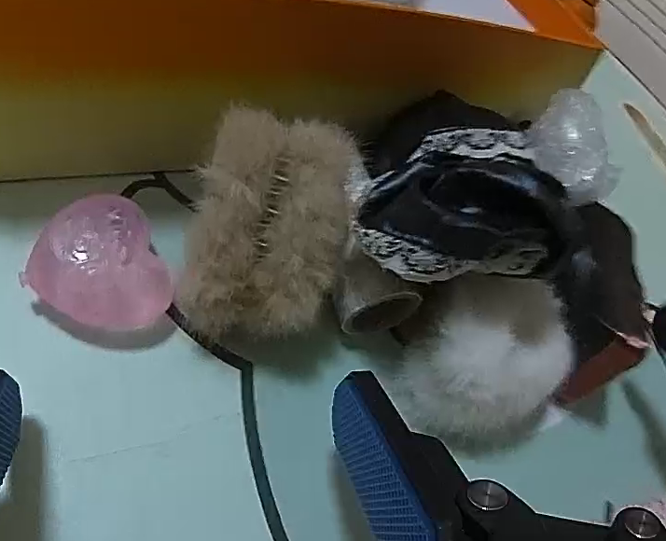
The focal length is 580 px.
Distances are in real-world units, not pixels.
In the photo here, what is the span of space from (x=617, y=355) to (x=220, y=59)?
14.4 cm

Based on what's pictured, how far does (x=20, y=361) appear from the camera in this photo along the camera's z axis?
0.409 ft

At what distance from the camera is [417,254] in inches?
5.13

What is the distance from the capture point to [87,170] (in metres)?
0.161

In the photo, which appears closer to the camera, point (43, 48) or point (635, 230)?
point (43, 48)

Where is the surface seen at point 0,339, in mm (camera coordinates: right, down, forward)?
(-82, 18, 125)

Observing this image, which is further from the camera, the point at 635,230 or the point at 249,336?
the point at 635,230

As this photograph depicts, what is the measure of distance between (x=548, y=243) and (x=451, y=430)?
0.057m

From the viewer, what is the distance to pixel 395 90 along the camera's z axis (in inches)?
7.14

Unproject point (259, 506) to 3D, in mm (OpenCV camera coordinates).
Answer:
(-15, 56, 128)

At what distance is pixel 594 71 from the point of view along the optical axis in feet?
1.210

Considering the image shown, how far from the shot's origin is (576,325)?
16.2 cm

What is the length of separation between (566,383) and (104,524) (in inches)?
5.59

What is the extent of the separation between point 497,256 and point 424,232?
0.021m

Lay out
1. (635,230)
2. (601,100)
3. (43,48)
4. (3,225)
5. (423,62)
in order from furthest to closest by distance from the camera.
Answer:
(601,100), (635,230), (423,62), (3,225), (43,48)

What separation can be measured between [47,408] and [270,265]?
0.209 feet

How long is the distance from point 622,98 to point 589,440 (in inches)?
11.06

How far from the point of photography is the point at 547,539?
74 millimetres

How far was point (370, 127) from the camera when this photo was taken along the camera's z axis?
0.631ft

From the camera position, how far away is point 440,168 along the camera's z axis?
14.1 centimetres

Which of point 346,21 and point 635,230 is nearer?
point 346,21

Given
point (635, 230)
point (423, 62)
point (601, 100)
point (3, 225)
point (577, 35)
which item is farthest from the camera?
point (601, 100)

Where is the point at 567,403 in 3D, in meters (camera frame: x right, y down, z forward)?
(0.083, 0.045, 0.183)
